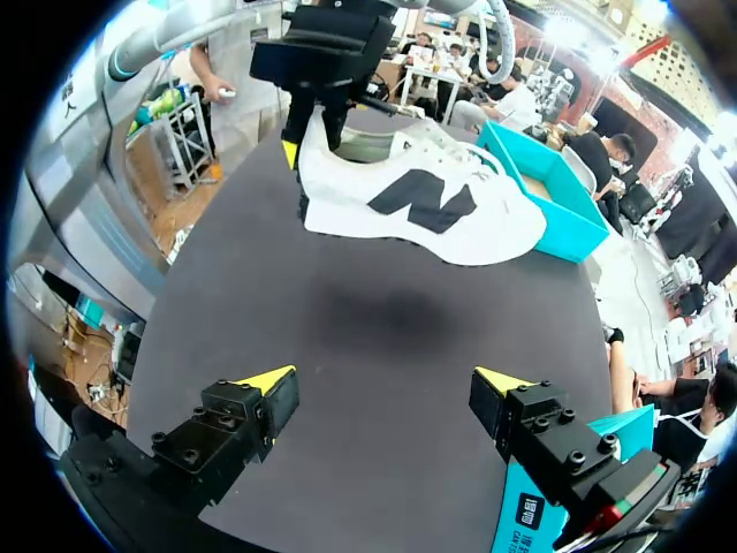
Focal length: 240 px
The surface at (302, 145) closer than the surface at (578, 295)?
Yes
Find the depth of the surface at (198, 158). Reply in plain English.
That's 144.5cm.
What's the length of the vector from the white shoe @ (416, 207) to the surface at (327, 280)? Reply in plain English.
The distance is about 21.3cm.
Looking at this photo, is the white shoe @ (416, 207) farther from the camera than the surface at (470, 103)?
No
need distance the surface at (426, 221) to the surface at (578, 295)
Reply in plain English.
It comes to 49.4cm.
